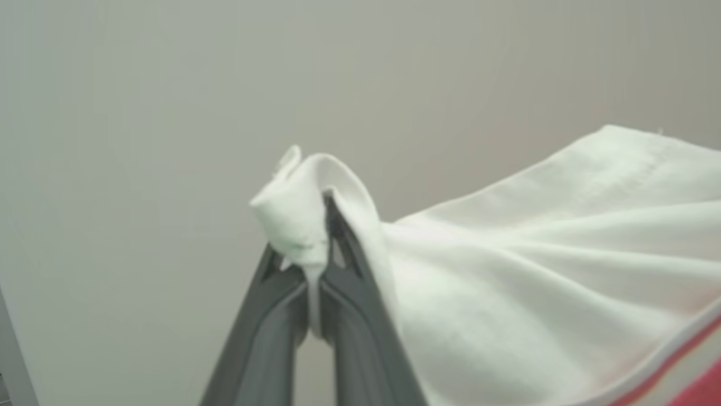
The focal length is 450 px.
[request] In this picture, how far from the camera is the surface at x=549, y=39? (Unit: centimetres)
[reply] About 38.4cm
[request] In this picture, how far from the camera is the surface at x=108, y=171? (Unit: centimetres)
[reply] About 35.3cm
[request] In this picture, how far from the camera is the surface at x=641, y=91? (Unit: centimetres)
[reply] About 41.5cm
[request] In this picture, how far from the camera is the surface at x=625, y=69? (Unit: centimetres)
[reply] About 40.6cm
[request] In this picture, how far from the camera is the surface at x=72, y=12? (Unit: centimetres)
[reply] About 30.7cm
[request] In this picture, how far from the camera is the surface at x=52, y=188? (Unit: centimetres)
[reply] About 36.0cm
